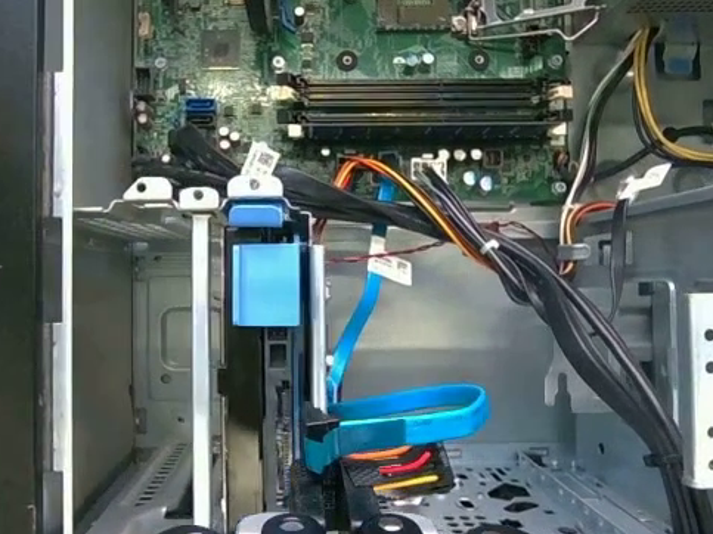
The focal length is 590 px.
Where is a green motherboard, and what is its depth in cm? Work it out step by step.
Pixel: (363, 2)
Edge pixels: (136, 53), (564, 53)
Size in the image = 564 - 136 = 428 px
Real size ≈ 24.3 cm
Distance = focal length · real size / size in the image = 590 · 24.3 / 428 = 33.5 cm
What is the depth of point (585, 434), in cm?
31.8
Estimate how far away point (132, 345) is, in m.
0.335
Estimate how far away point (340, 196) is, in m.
0.262
